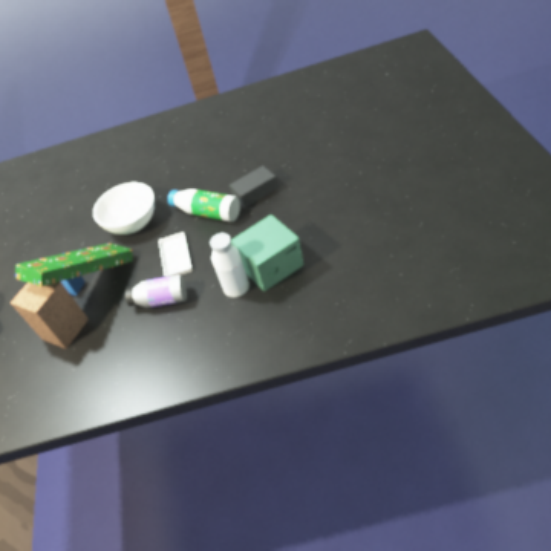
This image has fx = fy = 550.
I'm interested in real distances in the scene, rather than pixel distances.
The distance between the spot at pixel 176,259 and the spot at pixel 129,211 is 18.2 centimeters.
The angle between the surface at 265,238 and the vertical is 90 degrees.
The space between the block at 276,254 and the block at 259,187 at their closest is 11.3 centimeters.
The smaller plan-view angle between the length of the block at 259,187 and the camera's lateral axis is 34 degrees.
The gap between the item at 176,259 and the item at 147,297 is 2.6 centimeters.
